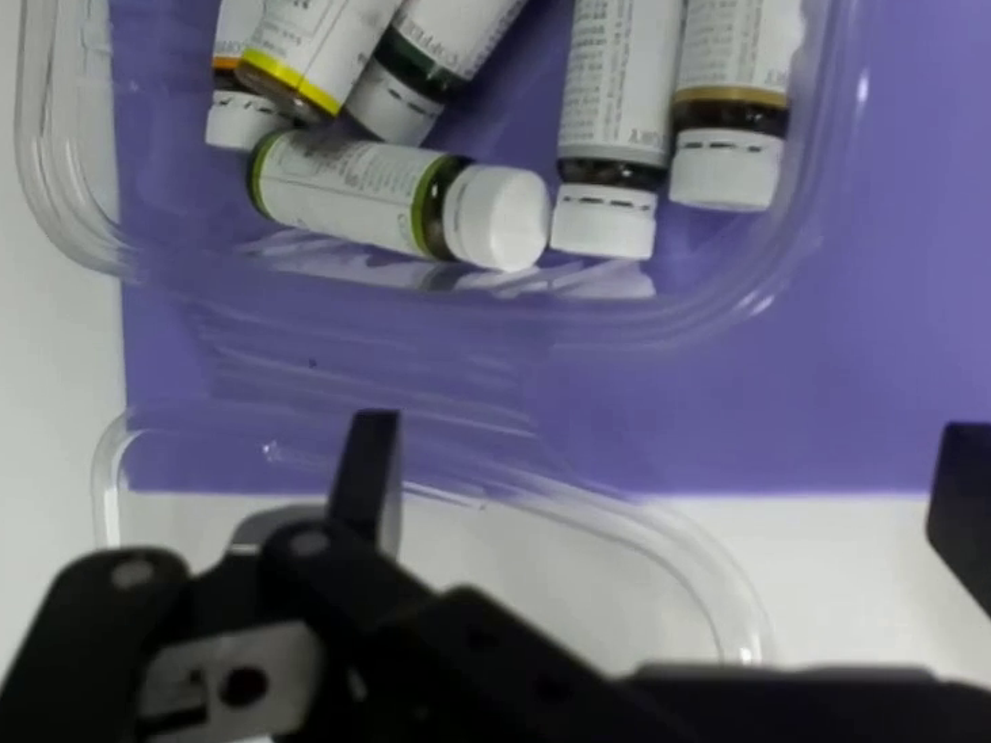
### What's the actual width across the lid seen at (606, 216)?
About 1.4 centimeters.

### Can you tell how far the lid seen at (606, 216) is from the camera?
Close to 20.5 centimeters.

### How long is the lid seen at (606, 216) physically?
close to 2.1 centimeters

